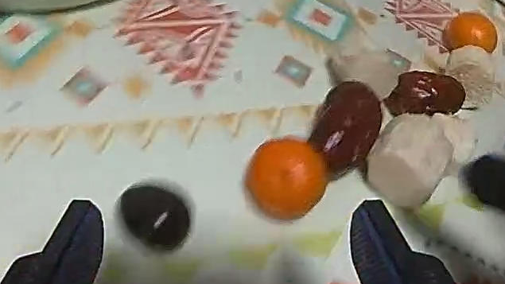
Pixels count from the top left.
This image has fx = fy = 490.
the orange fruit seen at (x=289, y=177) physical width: 0.032 m
